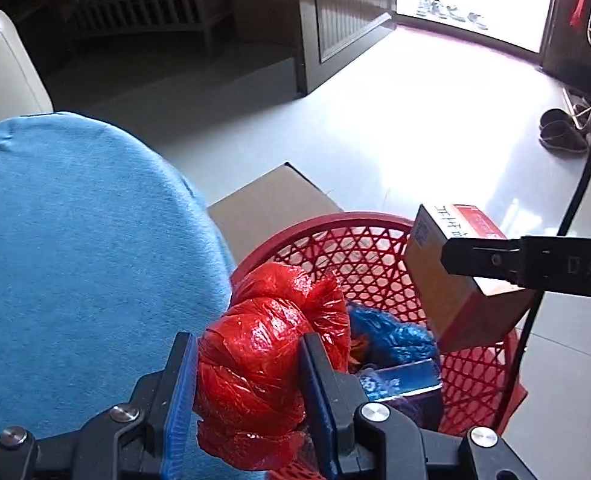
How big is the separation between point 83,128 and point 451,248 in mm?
397

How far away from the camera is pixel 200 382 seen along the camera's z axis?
0.369 feet

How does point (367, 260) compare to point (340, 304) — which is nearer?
point (340, 304)

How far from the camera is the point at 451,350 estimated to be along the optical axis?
193mm

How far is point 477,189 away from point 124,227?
1.108 metres

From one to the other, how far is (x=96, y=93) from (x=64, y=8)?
80.4cm

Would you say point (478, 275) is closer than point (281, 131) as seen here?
Yes

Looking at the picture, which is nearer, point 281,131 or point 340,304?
point 340,304

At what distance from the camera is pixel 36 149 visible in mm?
354

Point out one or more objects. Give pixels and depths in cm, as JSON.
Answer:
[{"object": "desk", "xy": [3, 287], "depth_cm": 23.9}, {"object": "crumpled red bag", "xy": [265, 372], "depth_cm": 11.3}]

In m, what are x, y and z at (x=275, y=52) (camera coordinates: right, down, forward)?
(-0.075, -0.944, 1.700)

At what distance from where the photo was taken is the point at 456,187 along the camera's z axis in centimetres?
110.2

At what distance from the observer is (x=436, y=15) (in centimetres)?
195.9

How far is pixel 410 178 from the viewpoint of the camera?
113.7cm

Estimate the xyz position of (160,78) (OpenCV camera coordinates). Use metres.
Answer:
(-0.656, -0.826, 1.657)

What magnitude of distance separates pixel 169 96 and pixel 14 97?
99.1 cm

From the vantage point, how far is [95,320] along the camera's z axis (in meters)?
0.222

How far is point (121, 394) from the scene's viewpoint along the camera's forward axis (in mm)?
191
